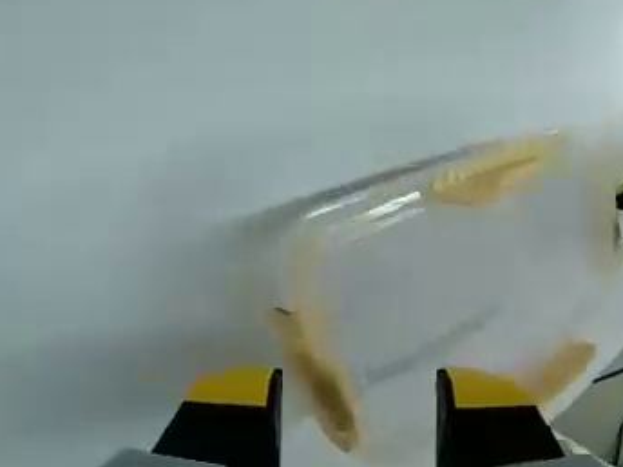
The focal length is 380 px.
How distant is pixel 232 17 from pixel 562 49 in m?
0.260

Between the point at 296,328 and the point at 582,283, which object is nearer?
the point at 296,328

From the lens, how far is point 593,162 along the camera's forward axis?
0.251 m

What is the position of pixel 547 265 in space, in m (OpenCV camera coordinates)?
(0.170, 0.027, 0.241)

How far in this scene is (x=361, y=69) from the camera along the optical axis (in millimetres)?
198

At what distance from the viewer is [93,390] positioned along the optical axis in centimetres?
17.2

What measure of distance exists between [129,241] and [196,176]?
47 millimetres

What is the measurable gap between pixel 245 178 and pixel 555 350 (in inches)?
10.26

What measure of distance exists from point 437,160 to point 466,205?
34mm

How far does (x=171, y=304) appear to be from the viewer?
181 mm

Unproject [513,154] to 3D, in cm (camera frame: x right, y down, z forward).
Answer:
(13.4, -5.1, 22.6)

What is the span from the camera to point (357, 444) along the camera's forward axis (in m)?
0.209

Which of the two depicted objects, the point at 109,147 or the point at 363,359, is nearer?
the point at 109,147

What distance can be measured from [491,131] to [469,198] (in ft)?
0.160

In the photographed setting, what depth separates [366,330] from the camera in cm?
20.7

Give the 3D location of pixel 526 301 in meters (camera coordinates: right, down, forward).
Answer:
(0.148, 0.052, 0.236)

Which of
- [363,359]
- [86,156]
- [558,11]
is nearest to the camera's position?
[86,156]

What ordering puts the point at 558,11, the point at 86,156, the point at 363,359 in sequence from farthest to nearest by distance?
the point at 558,11, the point at 363,359, the point at 86,156

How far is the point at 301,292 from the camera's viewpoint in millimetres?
197

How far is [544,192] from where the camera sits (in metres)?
0.236

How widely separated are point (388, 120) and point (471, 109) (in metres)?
0.061

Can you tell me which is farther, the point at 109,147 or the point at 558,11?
the point at 558,11

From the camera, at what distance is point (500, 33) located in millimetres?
222
